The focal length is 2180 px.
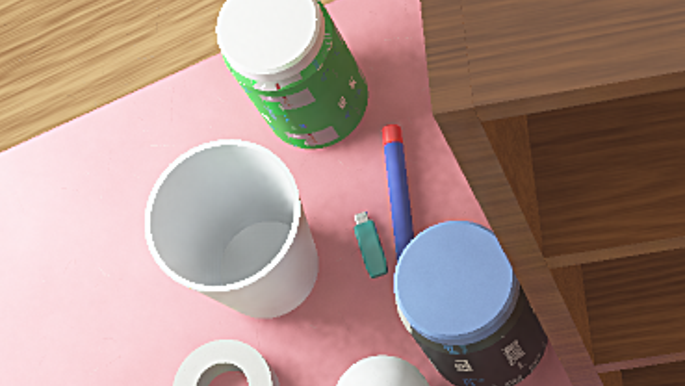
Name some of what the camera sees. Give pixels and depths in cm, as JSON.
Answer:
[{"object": "cup", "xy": [232, 229], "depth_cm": 130.2}]

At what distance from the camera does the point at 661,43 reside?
0.732m

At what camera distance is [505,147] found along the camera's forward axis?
2.685 ft

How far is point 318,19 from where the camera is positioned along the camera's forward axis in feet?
3.988

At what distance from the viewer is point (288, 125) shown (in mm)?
1278

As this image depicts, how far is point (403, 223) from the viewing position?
1278mm

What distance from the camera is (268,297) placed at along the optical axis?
1238mm

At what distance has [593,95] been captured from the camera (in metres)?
0.739
